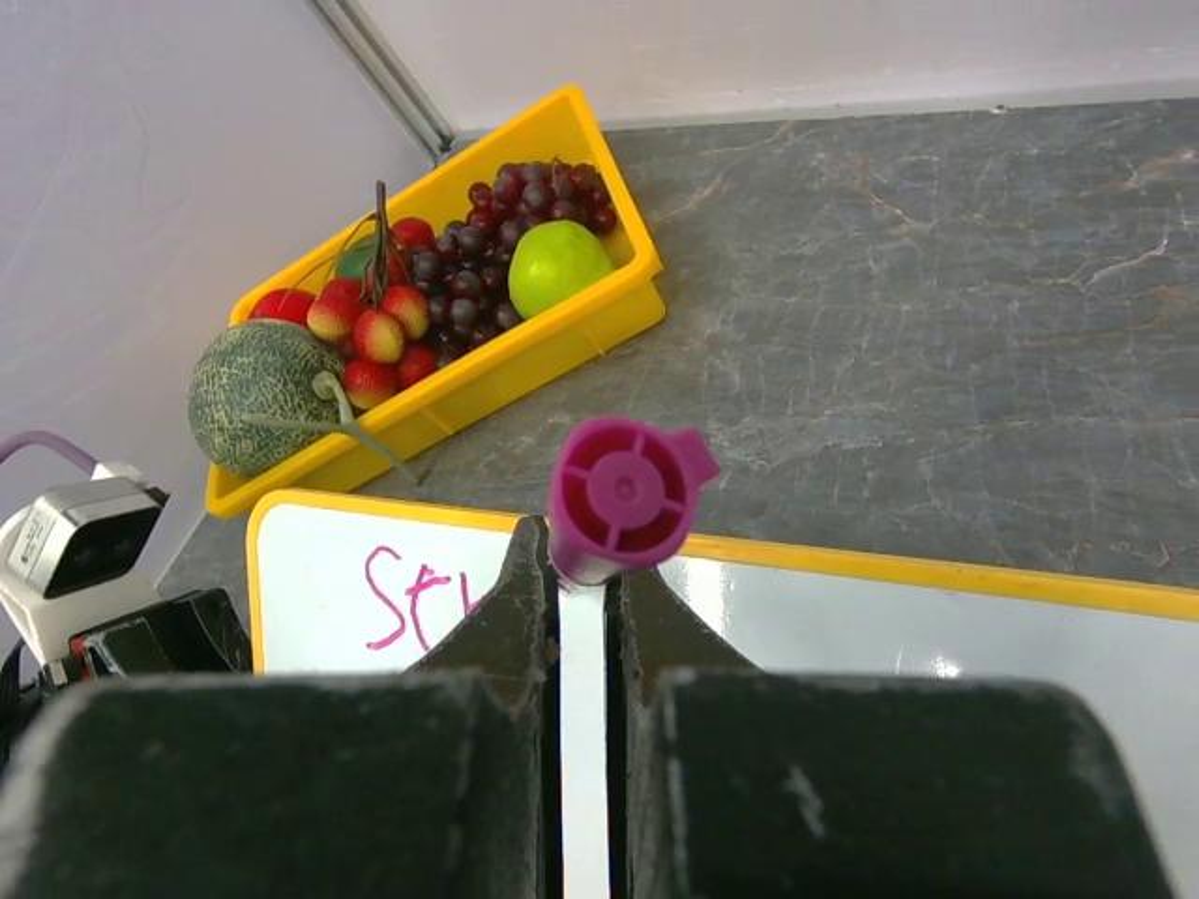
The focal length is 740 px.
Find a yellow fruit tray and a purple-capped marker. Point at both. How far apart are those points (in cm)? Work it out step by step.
Yellow fruit tray: at (622, 304), depth ~ 47.0 cm
Purple-capped marker: at (626, 482), depth ~ 8.0 cm
Difference across the image ~ 9.8 cm
Depth difference = 47.0 - 8.0 = 39.0 cm
Total distance = sqrt(difference across the image**2 + depth difference**2) = sqrt(9.8**2 + 39.0**2) = 40.2 cm
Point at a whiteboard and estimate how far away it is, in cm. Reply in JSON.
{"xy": [360, 581], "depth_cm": 26.8}
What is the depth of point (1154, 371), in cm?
33.8
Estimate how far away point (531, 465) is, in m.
0.490
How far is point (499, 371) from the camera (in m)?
0.488
